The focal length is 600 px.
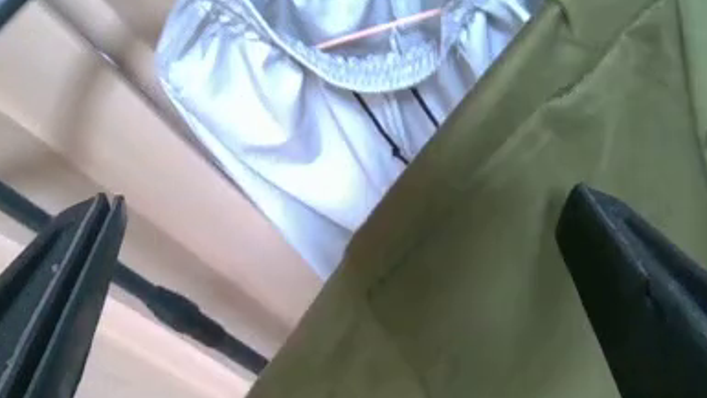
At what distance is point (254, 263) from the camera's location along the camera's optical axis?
807mm

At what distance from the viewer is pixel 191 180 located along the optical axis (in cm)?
68.9

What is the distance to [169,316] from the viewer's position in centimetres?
54.9

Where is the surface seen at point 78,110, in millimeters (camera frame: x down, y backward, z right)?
(-88, -574, -272)

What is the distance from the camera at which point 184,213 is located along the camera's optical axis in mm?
707

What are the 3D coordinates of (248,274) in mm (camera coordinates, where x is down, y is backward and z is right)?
(103, -813, -144)

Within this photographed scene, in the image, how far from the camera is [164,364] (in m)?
0.80

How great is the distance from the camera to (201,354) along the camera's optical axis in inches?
32.77

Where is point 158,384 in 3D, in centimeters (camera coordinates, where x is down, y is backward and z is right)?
(26.4, -81.9, -27.7)

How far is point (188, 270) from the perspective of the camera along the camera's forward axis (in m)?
0.76

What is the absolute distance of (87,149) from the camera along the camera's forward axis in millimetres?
603

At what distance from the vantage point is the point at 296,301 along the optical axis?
35.16 inches

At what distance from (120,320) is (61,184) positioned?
201 mm
